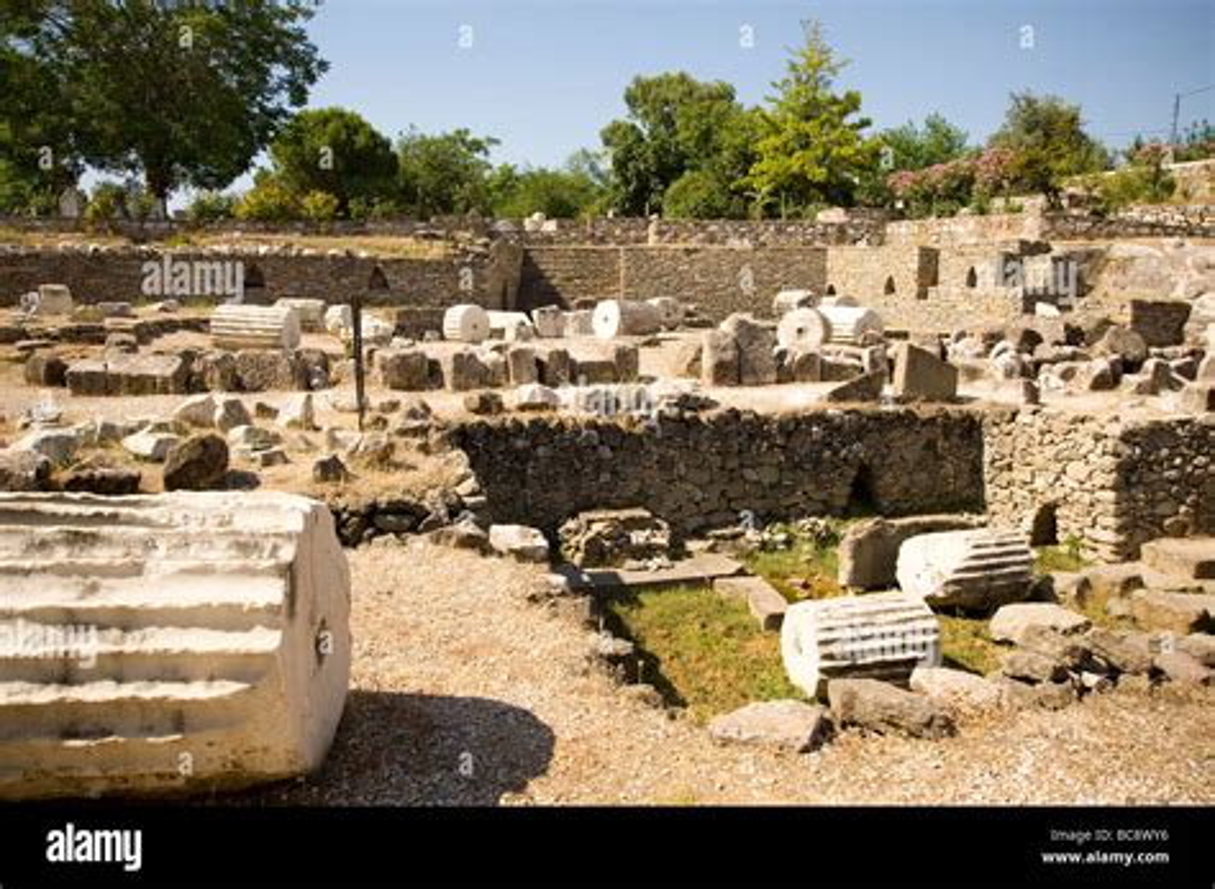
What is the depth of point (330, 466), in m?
9.328
